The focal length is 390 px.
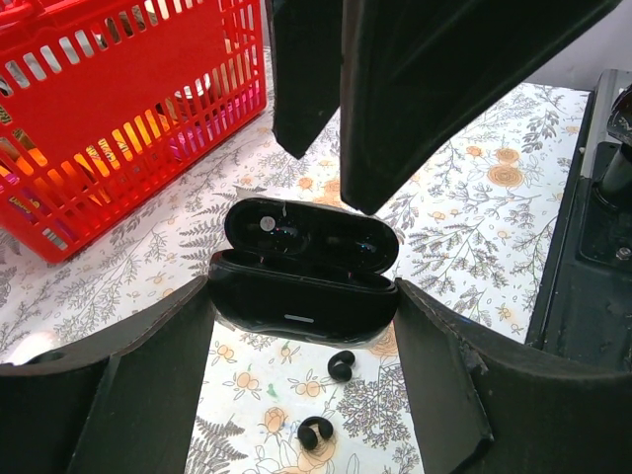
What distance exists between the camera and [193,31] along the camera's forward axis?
17.28 inches

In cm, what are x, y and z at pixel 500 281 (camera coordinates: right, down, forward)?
(18.3, 3.9, 36.7)

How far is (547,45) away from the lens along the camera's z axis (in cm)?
8.9

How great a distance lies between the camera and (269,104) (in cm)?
63.6

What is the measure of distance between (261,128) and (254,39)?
4.81 inches

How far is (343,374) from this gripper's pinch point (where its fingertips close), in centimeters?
19.3

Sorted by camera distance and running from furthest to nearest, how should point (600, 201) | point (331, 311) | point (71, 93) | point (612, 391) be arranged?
point (600, 201)
point (71, 93)
point (331, 311)
point (612, 391)

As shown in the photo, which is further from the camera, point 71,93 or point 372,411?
point 71,93

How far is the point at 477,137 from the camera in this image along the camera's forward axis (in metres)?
0.515

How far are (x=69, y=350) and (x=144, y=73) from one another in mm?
412

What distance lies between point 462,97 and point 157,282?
0.384 m

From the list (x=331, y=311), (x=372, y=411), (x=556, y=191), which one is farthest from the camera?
(x=556, y=191)

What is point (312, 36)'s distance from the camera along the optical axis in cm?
14.8

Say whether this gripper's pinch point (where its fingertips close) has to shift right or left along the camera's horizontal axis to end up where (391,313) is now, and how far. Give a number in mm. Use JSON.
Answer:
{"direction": "right", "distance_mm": 30}

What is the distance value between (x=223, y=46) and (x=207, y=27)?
0.036 metres

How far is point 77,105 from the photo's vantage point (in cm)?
37.3

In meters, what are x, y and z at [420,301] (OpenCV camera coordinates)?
(0.034, 0.019, 0.119)

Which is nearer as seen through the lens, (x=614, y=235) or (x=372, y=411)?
(x=372, y=411)

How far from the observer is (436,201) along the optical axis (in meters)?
0.446

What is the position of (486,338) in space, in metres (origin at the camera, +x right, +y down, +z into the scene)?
(0.042, 0.023, 0.090)

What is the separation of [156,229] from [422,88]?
432mm

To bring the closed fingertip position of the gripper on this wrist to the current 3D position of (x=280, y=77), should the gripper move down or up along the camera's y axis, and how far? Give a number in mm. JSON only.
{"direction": "up", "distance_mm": 82}

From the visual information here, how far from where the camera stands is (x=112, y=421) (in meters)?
0.072

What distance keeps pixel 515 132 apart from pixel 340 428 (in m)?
0.439

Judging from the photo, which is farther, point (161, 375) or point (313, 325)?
point (313, 325)

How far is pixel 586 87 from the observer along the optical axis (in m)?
0.599

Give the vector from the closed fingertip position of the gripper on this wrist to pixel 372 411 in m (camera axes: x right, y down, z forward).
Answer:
(0.052, 0.117, 0.155)
